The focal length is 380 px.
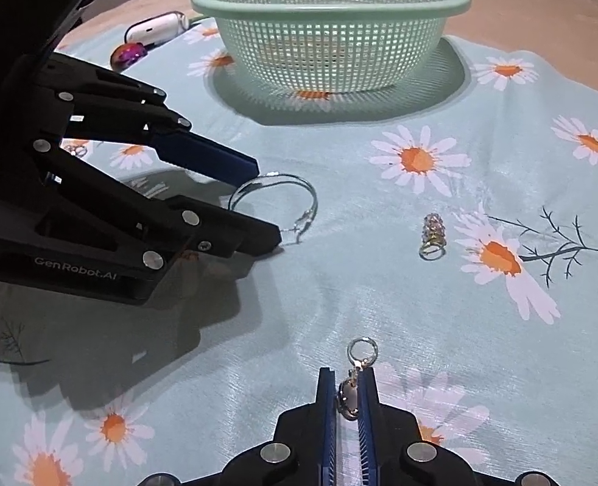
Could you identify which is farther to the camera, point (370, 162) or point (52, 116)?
point (370, 162)

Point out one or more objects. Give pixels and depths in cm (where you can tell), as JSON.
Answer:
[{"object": "small drop earring", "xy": [350, 391]}, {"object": "red-purple gem", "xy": [128, 54], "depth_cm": 35.2}, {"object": "green mesh basket", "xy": [330, 31]}, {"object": "white case", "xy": [153, 29], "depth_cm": 37.7}, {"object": "hoop", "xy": [274, 200]}, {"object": "sparkly earring", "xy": [434, 234], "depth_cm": 16.8}]

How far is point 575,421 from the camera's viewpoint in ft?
0.326

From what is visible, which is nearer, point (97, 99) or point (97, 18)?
point (97, 99)

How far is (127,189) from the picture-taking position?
119 mm

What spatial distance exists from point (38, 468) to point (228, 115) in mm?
241

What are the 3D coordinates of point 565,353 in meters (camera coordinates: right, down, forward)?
(0.108, 0.042, 0.119)

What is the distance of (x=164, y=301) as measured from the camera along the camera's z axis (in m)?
0.157

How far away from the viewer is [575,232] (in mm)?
159

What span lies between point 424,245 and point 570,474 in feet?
0.385

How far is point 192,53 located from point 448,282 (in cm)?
32.2

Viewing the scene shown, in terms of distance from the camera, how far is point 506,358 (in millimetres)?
123

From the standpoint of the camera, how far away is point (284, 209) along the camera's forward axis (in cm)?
18.6

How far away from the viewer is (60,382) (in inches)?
5.61

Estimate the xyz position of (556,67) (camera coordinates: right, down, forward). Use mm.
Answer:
(248, -186, 279)

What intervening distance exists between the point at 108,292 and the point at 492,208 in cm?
17.7

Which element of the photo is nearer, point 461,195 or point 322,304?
point 322,304

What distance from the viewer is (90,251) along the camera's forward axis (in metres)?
0.095
